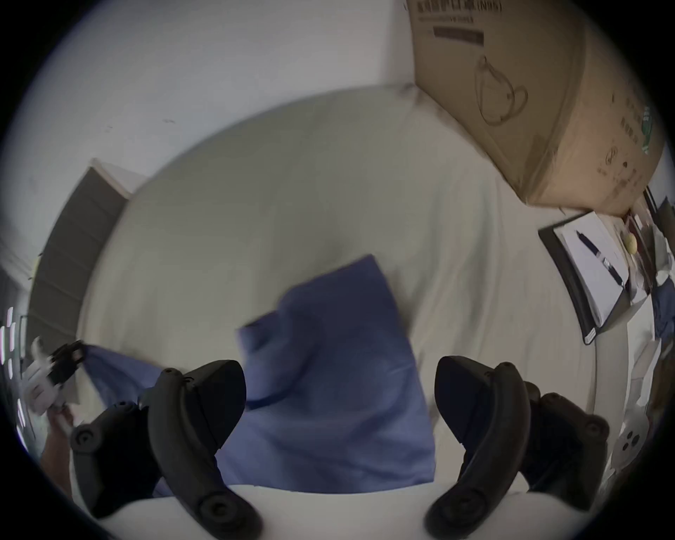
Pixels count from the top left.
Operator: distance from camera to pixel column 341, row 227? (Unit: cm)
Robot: 21.7 cm.
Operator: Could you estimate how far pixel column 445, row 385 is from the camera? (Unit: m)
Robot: 0.079 m.
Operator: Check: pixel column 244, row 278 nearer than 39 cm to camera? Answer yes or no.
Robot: Yes.
